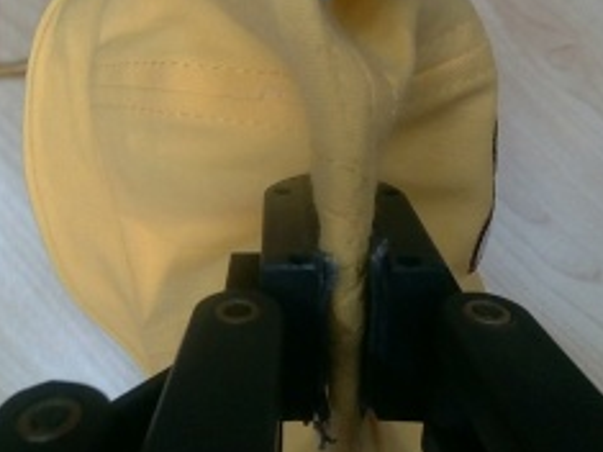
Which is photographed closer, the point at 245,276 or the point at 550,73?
the point at 245,276

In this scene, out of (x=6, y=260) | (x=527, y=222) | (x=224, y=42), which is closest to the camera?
(x=224, y=42)

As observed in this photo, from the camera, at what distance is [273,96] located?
117mm

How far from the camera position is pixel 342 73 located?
0.085 meters

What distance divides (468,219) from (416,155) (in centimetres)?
2.7

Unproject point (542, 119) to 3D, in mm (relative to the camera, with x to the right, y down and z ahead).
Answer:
(106, -47, 249)

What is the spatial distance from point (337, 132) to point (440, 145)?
67 millimetres

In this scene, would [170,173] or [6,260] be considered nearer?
[170,173]

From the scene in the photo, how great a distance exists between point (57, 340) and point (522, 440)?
8.25 inches

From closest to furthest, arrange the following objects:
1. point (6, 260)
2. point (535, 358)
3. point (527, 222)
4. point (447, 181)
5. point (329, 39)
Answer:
point (535, 358), point (329, 39), point (447, 181), point (6, 260), point (527, 222)

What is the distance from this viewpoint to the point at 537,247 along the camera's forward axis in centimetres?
24.7

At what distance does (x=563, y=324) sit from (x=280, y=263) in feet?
0.680

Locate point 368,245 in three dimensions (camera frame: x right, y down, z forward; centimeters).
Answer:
(1.0, 0.3, 8.9)

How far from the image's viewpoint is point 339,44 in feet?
0.283

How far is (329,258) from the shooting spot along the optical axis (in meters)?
0.087

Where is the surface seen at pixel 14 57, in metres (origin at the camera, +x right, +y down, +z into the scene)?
(-0.120, -0.070, 0.223)

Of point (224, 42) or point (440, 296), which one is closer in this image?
point (440, 296)

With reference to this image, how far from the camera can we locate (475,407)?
0.063 meters

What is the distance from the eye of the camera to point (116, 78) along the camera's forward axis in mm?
139

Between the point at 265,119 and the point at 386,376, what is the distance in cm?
6.1

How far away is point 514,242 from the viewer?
246 millimetres

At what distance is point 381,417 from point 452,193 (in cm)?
8.3

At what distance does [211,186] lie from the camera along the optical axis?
0.132 metres
